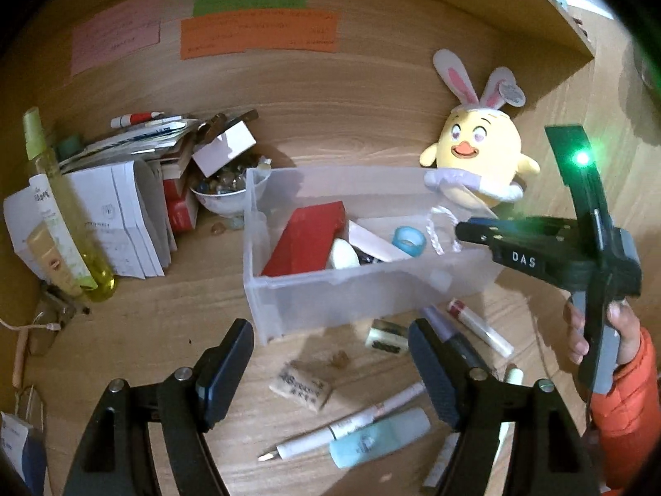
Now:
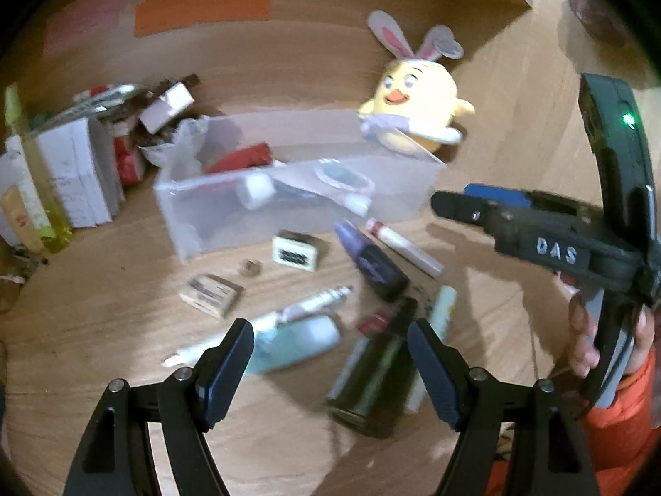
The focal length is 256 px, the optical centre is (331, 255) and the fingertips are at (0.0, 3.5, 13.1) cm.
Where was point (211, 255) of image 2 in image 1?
[294, 337]
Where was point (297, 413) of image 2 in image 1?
out of view
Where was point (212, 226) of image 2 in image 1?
[295, 306]
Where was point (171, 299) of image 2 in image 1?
[255, 387]
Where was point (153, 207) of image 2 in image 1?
[214, 265]
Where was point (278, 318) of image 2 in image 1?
[376, 412]
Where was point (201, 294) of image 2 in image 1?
[294, 389]
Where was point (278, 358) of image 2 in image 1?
[377, 450]
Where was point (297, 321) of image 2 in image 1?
[393, 414]
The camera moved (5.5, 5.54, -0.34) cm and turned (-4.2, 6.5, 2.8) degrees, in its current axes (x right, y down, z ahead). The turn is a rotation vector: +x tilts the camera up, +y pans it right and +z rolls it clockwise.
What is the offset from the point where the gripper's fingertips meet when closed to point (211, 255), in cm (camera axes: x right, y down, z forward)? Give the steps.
Match in image 1: (294, 337)
Lens distortion: small
Without the rotation = (294, 337) rotated by (4.2, -6.5, -2.8) degrees = (268, 321)
Disparity in y = 321 − 255 = 66 px
Pixels from centre = 321 − 255 = 66 px
Depth = (focal length × move down − pixels from centre × move ahead) / disparity = (256 × 5.54 − 66 × (-0.34)) / 66 = (1418.24 − (-22.44)) / 66 = 1440.68 / 66 = 21.8 cm
Right of the camera ≈ -11.1 cm
Down from the camera ≈ 0.0 cm
Offset = (right, down, depth) − fingertips = (-11.1, 0.0, 21.8) − (0.0, 3.5, 13.1) = (-11.1, -3.5, 8.7) cm
Between the fingers? no
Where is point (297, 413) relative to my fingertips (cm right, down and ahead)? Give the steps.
Match in image 1: out of view, so can't triangulate
Estimated depth ≈ 13.2 cm
Right of the camera ≈ -2.0 cm
Down from the camera ≈ 9.6 cm
Offset = (right, down, depth) − fingertips = (-2.0, 9.6, 13.2) − (0.0, 3.5, 13.1) = (-2.0, 6.1, 0.1) cm
Between the fingers? no
